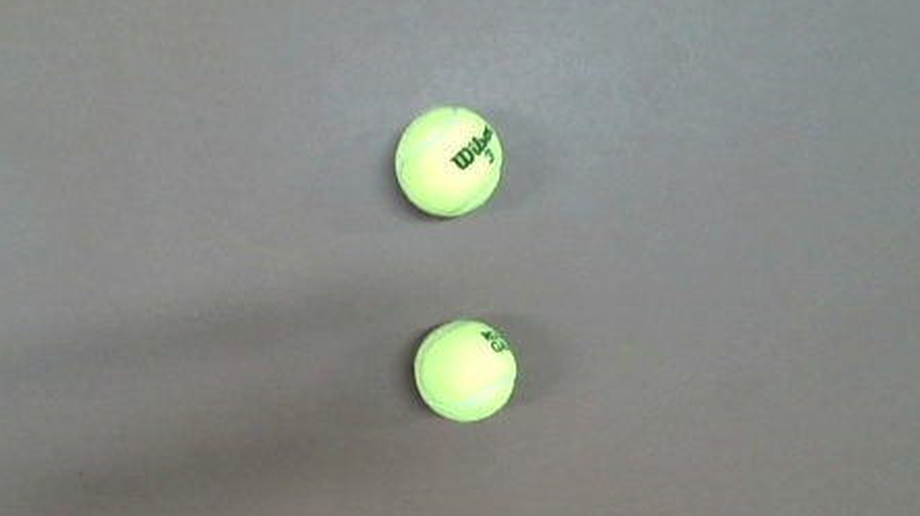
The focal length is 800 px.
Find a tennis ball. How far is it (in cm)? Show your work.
Location: (448, 154)
Endpoints: (449, 108), (449, 216)
Apparent span = 216 - 108 = 108 px
Physical span: about 6.6 cm
Distance from the camera = focal length * physical span / apparent span = 800 * 6.6 / 108 = 48.9 cm
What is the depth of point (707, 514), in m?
0.594
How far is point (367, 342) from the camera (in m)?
0.573
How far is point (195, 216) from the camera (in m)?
0.557
